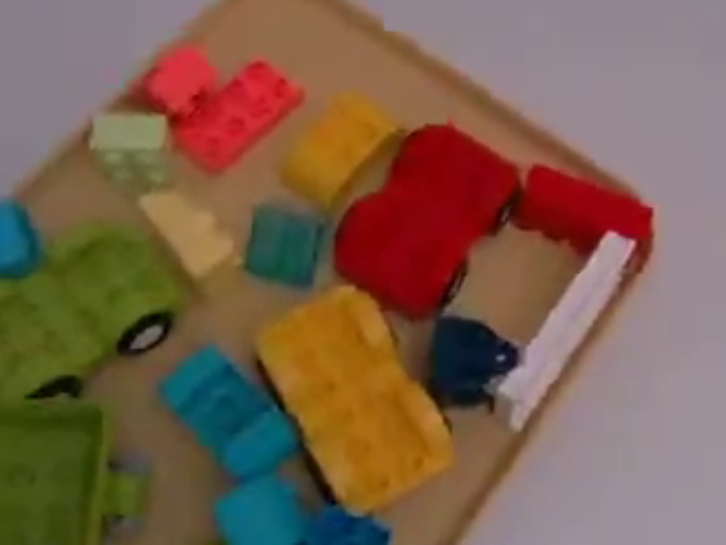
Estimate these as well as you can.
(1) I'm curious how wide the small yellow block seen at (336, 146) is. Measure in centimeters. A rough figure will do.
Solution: ~4 centimeters
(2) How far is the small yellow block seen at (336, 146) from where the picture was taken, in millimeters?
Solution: ~427 millimeters
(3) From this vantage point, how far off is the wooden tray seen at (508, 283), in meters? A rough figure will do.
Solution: ~0.43 meters
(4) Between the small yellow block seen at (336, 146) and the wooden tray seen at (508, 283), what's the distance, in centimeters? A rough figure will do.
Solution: ~11 centimeters
